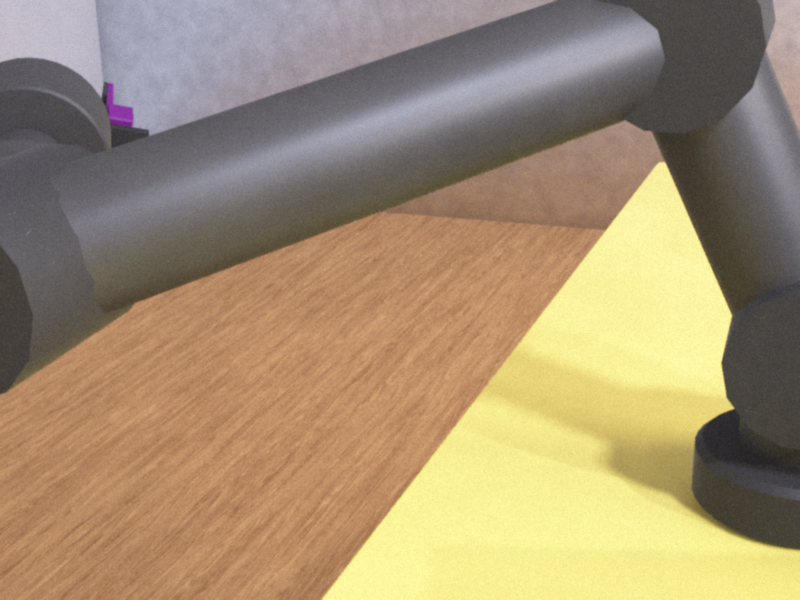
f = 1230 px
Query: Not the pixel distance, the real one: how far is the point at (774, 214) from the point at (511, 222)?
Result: 357 cm.
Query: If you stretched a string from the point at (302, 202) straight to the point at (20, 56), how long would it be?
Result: 378 cm.
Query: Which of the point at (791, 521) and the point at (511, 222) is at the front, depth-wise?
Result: The point at (791, 521).
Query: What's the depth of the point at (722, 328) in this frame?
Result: 93 cm.
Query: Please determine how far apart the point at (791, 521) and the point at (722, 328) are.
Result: 32 cm.
